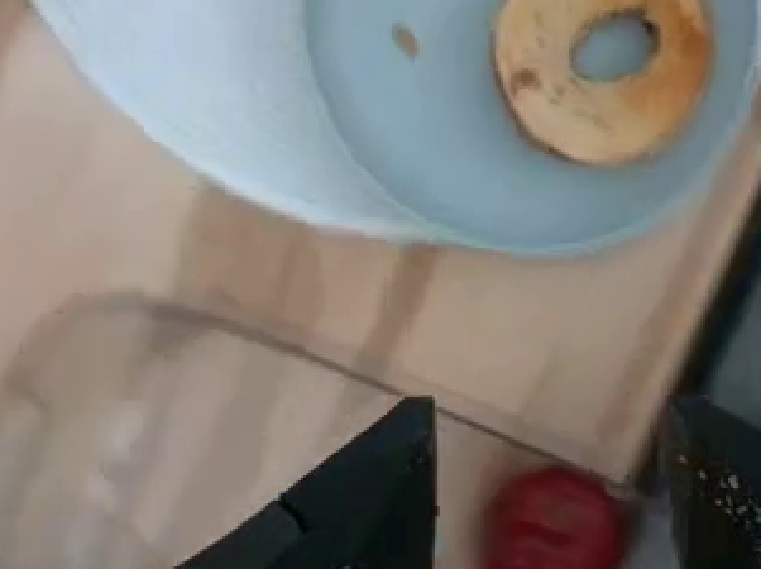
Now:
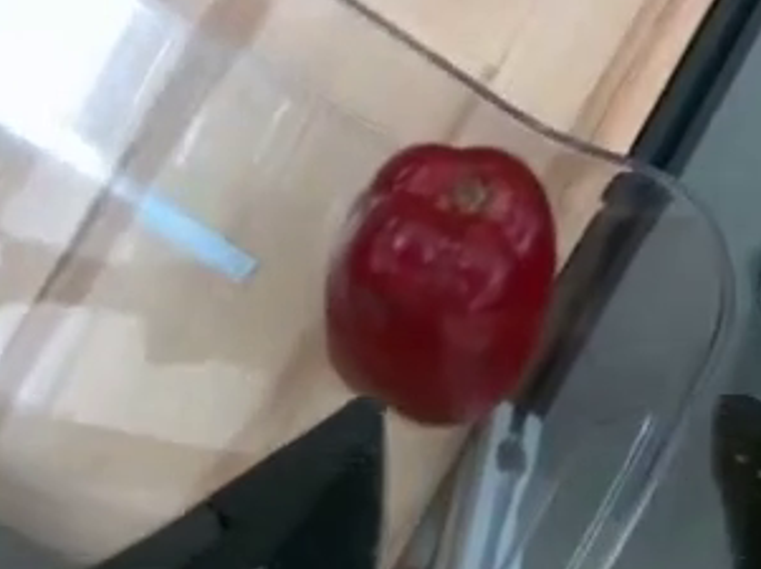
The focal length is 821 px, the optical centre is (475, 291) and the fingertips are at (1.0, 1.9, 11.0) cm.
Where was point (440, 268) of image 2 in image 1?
[550, 564]
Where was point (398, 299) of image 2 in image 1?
out of view
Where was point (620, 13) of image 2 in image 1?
[636, 321]
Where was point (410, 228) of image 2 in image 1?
[527, 544]
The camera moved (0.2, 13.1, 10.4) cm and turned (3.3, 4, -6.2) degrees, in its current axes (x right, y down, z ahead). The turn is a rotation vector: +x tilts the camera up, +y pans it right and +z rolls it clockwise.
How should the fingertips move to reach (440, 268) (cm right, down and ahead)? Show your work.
Same point in image 1: (550, 564)
Lens distortion: small
Corrected for the turn = (550, 564) rotated by (-3.3, -4, 6.2) degrees = (461, 620)
Shift in y = 620 - 268 = 352 px
Pixels from centre = 620 - 291 = 329 px
Depth = (focal length * move down - pixels from centre * move ahead) / shift = (821 * 13.1 - 329 * 10.4) / 352 = (10755.1 - 3421.6) / 352 = 7333.5 / 352 = 20.8 cm
Right of the camera = (x - centre x) * depth / focal length = (440 - 475) * 20.8 / 821 = -0.9 cm
Down from the camera = (y - centre y) * depth / focal length = (268 - 291) * 20.8 / 821 = -0.6 cm
Offset = (right, down, depth) - fingertips = (-0.9, -0.6, 20.8) - (1.0, 1.9, 11.0) = (-1.9, -2.5, 9.8) cm
Between the fingers? no
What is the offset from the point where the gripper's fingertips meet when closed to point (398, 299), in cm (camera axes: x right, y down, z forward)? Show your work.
Same point in image 1: out of view, so can't triangulate
Depth ≈ 20.8 cm
Right of the camera = (x - centre x) * depth / focal length = (398 - 475) * 20.8 / 821 = -2.0 cm
Down from the camera = (y - centre y) * depth / focal length = (299 - 291) * 20.8 / 821 = 0.2 cm
Offset = (right, down, depth) - fingertips = (-2.0, 0.2, 20.8) - (1.0, 1.9, 11.0) = (-3.0, -1.7, 9.8) cm
Between the fingers? no
